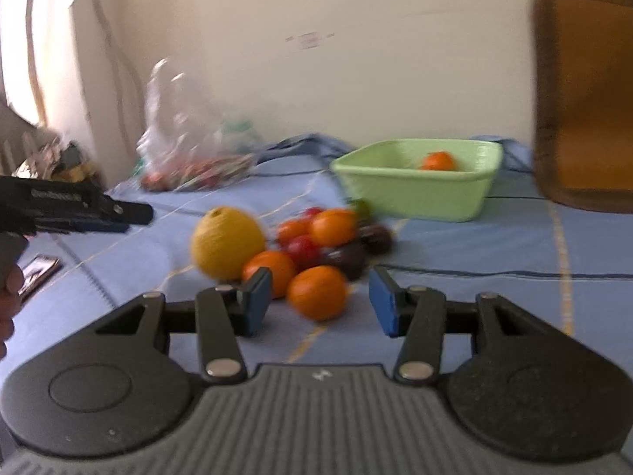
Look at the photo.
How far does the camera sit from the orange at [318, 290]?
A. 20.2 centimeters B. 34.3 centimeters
A. 20.2 centimeters
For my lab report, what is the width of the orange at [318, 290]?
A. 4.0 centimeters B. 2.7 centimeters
A. 4.0 centimeters
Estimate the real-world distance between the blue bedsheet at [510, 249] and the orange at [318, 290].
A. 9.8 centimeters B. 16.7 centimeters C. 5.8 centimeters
B. 16.7 centimeters
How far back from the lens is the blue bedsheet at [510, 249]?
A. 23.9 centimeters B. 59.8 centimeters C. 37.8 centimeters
A. 23.9 centimeters
